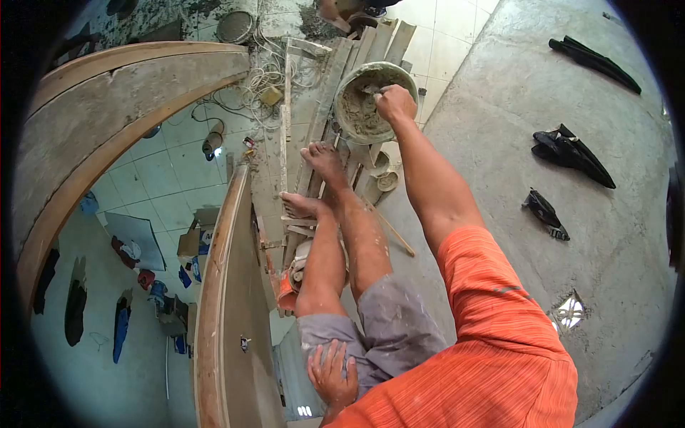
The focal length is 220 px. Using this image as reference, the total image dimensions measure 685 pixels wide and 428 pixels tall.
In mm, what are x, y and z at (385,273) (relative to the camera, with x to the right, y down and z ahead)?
(78, 118, 447)

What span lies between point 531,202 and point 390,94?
45.38 inches

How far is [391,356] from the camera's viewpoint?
36.7 centimetres

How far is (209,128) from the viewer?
1426 millimetres

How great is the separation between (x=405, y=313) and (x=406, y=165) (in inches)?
11.24

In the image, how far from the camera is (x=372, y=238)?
52.3cm

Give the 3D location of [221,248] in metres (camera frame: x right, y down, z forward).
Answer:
(-0.680, 0.169, 1.035)

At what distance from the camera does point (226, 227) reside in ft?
3.81

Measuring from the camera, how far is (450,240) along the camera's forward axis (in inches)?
9.49

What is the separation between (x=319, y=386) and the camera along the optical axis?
37.4cm

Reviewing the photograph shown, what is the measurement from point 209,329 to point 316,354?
23.65 inches

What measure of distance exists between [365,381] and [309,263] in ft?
1.18

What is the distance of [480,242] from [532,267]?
1.23 metres

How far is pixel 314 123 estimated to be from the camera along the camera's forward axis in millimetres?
653

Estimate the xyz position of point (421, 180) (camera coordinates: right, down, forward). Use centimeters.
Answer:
(11.2, -5.7, 32.2)

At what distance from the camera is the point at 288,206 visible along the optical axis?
81.1 cm

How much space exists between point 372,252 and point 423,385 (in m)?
0.34

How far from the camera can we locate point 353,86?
564mm
